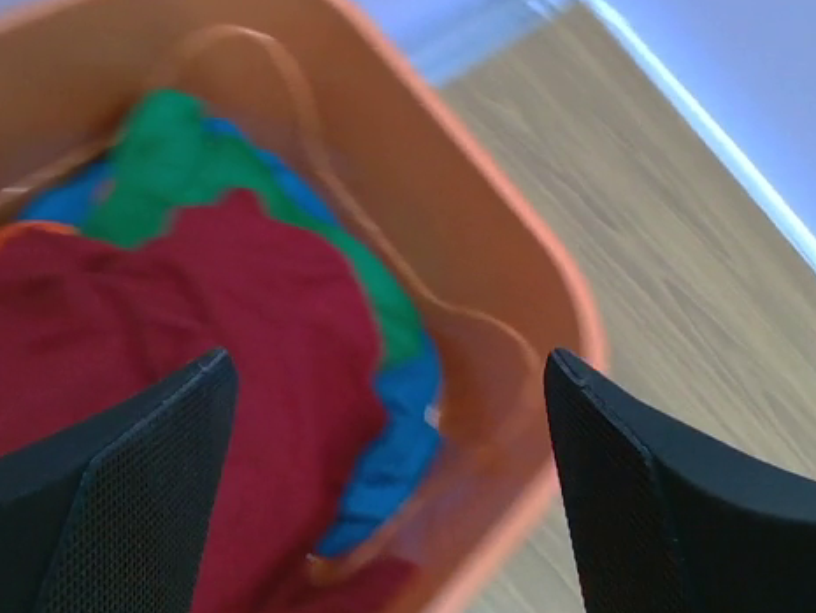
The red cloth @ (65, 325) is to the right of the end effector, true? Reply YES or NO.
NO
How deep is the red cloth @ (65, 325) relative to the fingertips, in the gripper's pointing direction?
60 millimeters
